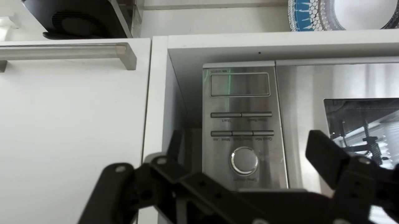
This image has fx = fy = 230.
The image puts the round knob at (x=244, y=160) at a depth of 22.6 centimetres.
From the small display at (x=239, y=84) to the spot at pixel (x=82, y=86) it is 18.1 centimetres.
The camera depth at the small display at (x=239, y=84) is 26.7 centimetres.
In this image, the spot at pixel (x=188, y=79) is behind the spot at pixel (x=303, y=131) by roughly 9.9 centimetres.
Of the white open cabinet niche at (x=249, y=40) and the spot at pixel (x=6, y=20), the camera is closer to the white open cabinet niche at (x=249, y=40).
